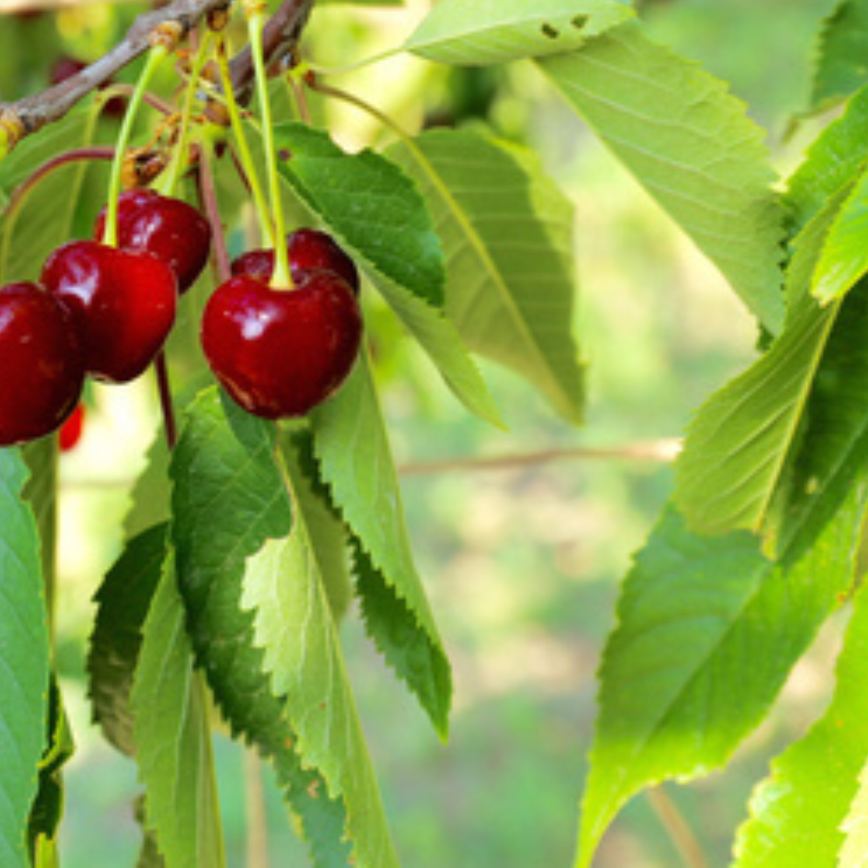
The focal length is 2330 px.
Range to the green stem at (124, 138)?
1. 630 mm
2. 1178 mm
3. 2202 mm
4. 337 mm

4

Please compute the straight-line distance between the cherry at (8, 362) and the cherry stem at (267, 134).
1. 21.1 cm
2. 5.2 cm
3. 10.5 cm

2

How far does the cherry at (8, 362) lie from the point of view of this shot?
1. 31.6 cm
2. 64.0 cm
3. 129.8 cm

1

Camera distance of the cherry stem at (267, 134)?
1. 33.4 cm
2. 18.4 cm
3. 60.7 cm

1

